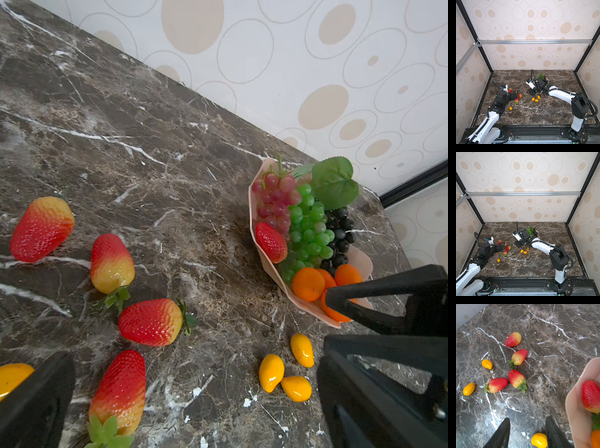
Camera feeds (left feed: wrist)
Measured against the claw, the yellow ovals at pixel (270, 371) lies right.
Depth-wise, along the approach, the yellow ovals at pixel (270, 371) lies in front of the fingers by 0.121 m.
